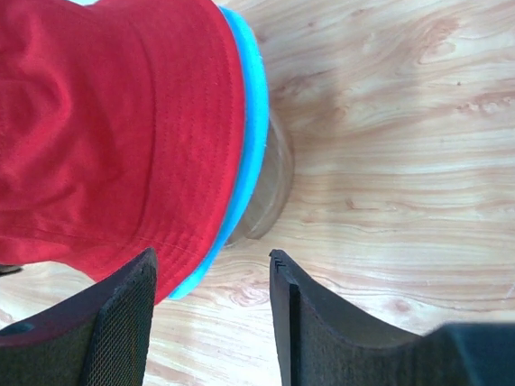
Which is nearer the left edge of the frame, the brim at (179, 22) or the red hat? the red hat
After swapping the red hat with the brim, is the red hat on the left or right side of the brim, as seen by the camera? right
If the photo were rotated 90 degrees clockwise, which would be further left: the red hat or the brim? the red hat
